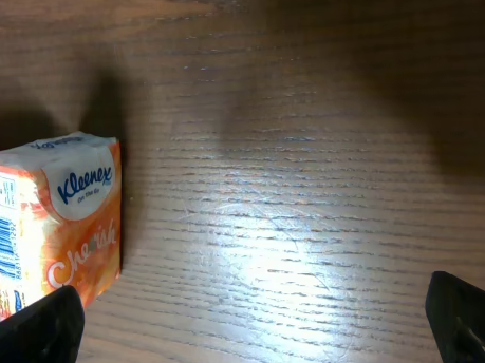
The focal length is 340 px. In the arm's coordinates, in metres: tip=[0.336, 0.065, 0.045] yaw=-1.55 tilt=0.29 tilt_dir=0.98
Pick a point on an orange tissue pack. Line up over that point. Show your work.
Orange tissue pack: pixel (58, 224)
Where the gripper would land: (277, 231)
Error right in the picture ≈ -0.073 m
Error up in the picture ≈ 0.013 m
Picture right, in the arm's axes = (cos(yaw), sin(yaw)) = (cos(-1.55), sin(-1.55)) = (0.021, -1.000)
Picture up, in the arm's axes = (-sin(yaw), cos(yaw)) = (1.000, 0.021)
Move = error right × picture right + error up × picture up = -0.073 × (0.021, -1.000) + 0.013 × (1.000, 0.021) = (0.011, 0.073) m
New position = tip + move = (0.336, 0.065) + (0.011, 0.073) = (0.347, 0.138) m
Length of the move = √(0.011² + 0.073²) = 0.074 m
Lined up to begin with (within 0.02 m)? 0.074 ≥ 0.02, so no
